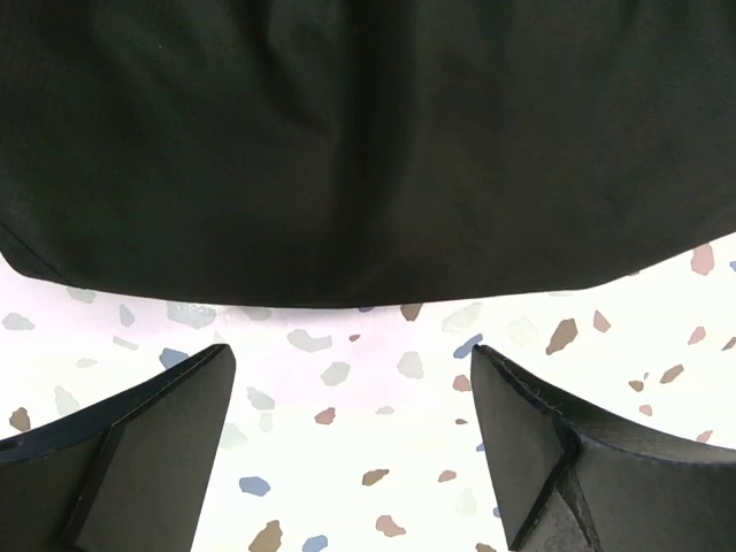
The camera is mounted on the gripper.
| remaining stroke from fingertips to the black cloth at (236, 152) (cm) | 6.5 |
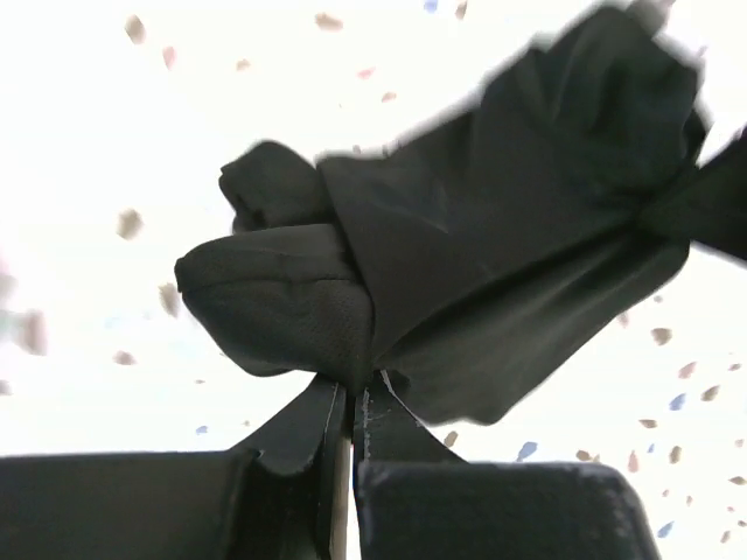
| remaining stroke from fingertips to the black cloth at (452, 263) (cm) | 5.6 |
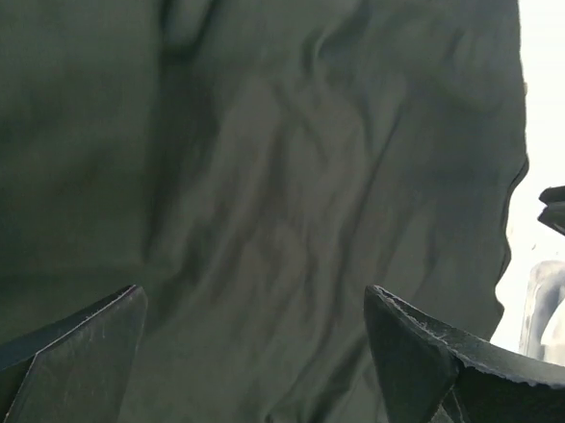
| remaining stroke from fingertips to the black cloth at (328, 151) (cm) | 15.9 |
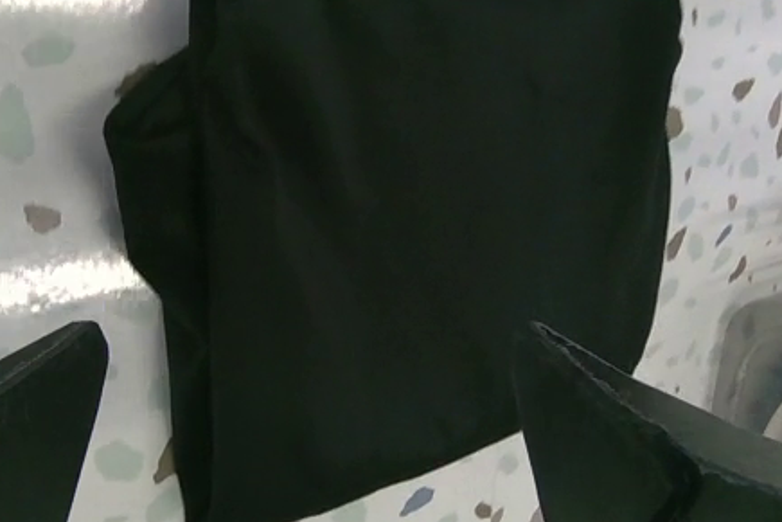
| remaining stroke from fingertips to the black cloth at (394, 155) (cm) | 9.3 |
